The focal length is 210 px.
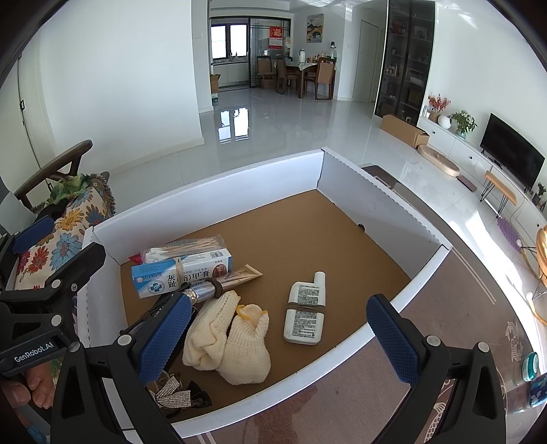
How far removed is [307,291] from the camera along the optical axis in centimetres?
27.6

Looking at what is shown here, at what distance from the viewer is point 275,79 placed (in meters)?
3.931

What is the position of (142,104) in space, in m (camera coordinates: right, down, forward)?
(-1.126, -1.087, 1.240)

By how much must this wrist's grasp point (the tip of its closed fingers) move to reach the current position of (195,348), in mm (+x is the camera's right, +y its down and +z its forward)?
(-87, 84, 58)

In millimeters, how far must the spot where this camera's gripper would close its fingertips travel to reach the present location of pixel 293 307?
147

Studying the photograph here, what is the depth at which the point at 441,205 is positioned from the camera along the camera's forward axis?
136.4 centimetres

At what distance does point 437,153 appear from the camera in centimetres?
194.1

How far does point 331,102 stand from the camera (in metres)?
3.372

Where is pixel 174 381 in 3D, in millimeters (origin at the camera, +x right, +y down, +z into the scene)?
(-111, 159, 165)

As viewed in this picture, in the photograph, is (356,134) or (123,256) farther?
(356,134)

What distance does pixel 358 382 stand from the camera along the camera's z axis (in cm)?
20.7

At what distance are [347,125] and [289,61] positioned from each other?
230.0cm

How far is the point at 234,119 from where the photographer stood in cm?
240.7

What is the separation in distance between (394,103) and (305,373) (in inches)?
136.70

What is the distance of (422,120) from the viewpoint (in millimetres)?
2010

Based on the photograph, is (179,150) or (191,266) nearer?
(191,266)

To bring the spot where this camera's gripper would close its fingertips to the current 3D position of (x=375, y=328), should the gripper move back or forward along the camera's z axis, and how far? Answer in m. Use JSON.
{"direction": "back", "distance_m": 0.043}

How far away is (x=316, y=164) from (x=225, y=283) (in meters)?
0.293

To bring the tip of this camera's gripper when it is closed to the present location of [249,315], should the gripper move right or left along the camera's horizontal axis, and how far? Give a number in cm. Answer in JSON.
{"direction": "left", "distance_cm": 3.6}

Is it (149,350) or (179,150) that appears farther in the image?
(179,150)

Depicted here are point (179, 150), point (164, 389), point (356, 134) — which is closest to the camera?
point (164, 389)

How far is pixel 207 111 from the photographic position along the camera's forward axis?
271.9cm

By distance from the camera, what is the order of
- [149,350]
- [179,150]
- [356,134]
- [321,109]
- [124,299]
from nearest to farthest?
1. [149,350]
2. [124,299]
3. [179,150]
4. [356,134]
5. [321,109]

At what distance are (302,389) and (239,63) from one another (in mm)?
5645

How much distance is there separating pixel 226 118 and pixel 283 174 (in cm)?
261.7

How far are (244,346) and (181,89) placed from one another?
192.1 cm

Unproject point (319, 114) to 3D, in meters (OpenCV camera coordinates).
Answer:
(0.619, -1.782, 2.712)
